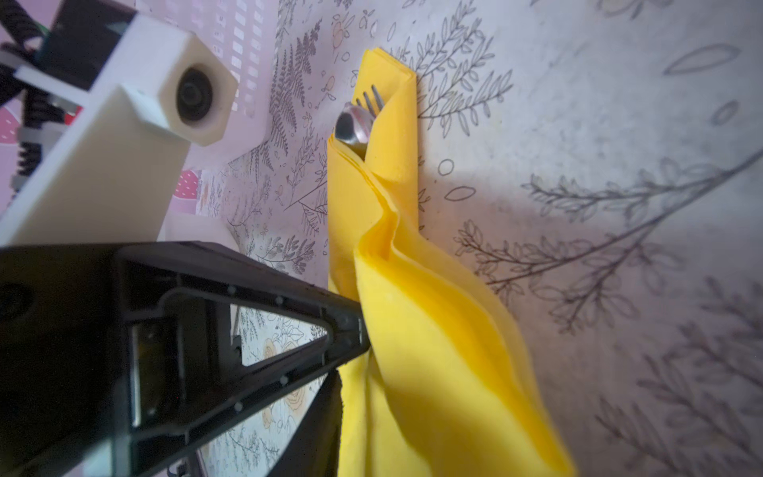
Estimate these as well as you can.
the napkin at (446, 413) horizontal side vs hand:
right
